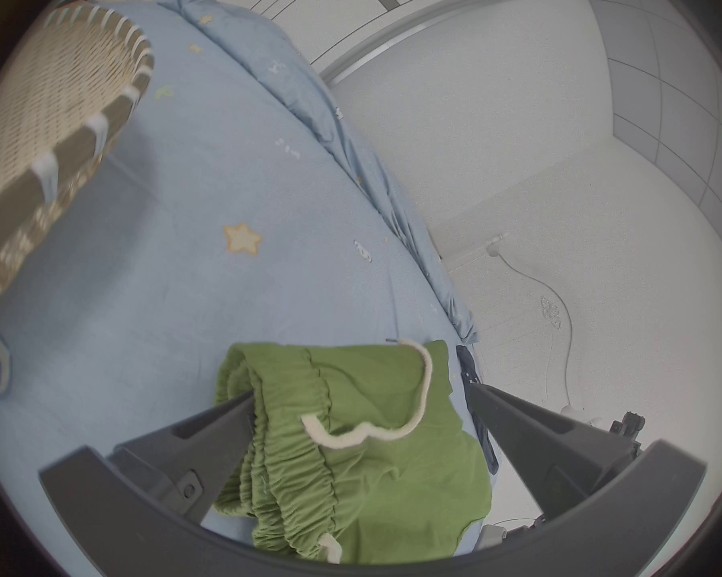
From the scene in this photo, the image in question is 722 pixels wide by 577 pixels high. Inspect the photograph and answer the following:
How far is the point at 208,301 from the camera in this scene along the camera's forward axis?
0.390 ft

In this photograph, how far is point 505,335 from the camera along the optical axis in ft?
3.655

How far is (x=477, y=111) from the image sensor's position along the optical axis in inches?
43.38

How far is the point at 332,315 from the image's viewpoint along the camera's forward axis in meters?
0.223

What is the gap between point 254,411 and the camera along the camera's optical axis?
0.074 metres

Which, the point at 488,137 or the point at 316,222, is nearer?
the point at 316,222

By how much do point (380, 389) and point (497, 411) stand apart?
0.230ft

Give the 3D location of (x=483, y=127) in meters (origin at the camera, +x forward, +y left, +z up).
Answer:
(1.195, -0.950, 1.249)

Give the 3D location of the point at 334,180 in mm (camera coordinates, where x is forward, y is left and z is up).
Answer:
(412, 59, 231)

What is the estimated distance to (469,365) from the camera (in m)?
0.675

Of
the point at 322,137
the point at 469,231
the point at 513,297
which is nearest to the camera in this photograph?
the point at 322,137

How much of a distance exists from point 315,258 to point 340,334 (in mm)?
93

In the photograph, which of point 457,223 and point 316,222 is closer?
point 316,222

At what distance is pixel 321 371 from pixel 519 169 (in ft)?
7.482

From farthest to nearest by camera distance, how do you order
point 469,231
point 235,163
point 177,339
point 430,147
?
point 469,231 → point 430,147 → point 235,163 → point 177,339

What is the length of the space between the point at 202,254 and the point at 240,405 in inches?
4.47

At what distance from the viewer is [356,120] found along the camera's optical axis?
46.88 inches

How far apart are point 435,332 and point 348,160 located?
538 mm

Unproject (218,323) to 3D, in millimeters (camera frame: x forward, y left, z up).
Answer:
(119, 93, -23)

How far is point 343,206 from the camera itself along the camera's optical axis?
15.52 inches

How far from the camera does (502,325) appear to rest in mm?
1150

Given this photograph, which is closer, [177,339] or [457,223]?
[177,339]

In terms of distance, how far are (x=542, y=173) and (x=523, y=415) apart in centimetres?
242.0
